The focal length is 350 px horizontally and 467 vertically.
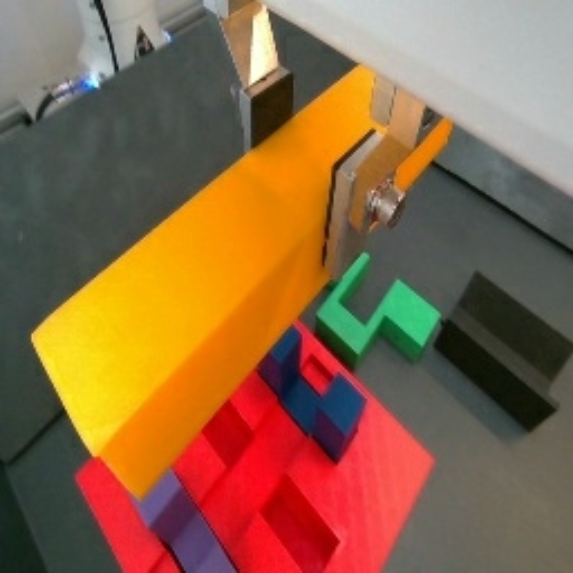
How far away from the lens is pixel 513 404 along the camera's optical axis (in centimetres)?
37.5

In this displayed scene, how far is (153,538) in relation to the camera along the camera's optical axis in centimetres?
28.7

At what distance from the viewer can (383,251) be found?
49.7cm

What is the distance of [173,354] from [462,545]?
1.139 ft

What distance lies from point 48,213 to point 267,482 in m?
0.315

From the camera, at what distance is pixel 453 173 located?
0.566 metres

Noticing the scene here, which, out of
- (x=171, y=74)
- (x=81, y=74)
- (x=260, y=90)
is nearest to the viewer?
(x=260, y=90)

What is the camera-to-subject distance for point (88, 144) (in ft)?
1.301

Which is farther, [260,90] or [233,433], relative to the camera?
[233,433]

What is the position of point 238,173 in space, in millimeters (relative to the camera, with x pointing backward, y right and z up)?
(-146, -17, 36)

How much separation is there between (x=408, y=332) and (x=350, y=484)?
0.158 metres

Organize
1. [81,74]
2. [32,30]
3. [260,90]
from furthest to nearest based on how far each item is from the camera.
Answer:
[32,30] → [81,74] → [260,90]

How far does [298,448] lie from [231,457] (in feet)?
0.248

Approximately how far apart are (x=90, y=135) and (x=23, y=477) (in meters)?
0.287

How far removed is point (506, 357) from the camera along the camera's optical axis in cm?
41.3

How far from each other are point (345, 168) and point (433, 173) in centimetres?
51.9

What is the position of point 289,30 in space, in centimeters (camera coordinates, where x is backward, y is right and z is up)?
(-54.1, 1.6, 30.2)

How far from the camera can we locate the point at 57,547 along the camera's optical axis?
1.094 feet

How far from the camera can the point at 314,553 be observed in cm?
32.1

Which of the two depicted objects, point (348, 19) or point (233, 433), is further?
point (233, 433)

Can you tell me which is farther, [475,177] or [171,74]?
[475,177]

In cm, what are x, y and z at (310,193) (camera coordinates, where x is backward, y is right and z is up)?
(-14.4, 1.2, 2.9)

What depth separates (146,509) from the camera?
0.248 m
